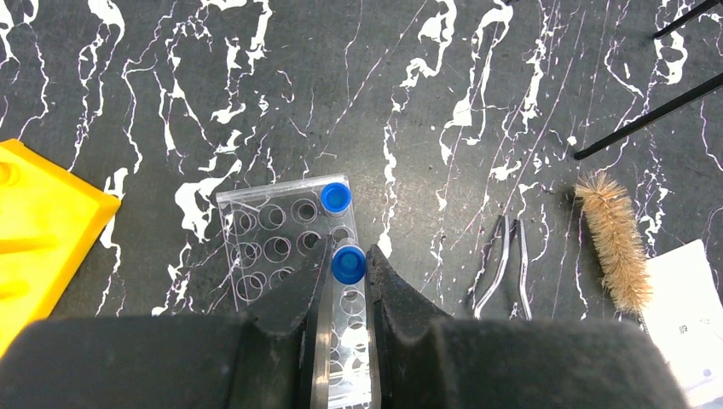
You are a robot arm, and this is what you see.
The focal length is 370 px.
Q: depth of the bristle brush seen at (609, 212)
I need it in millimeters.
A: The depth is 233 millimeters.
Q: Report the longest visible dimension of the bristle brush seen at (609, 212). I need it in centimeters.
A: Approximately 9.6 centimeters.
